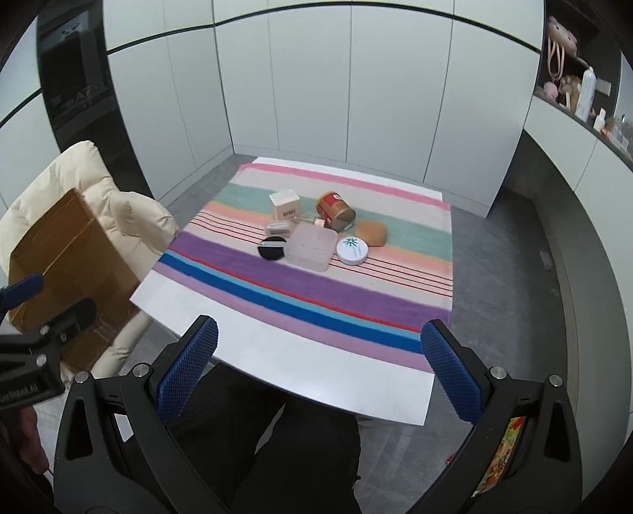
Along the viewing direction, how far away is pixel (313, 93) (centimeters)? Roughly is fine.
115 cm

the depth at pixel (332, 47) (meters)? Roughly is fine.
0.90 m

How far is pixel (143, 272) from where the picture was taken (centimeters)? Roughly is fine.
47 cm

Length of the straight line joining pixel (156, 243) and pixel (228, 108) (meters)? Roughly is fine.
1.37 m

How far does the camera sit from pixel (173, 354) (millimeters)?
73 mm

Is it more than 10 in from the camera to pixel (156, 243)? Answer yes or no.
yes

